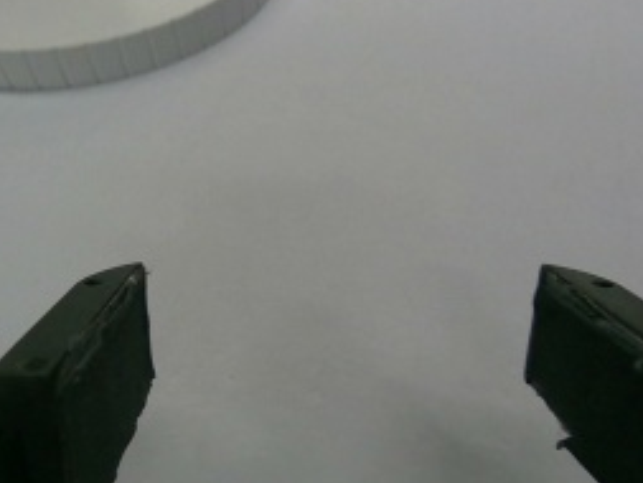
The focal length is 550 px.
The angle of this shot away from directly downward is 37°.
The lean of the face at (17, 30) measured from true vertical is 88°.
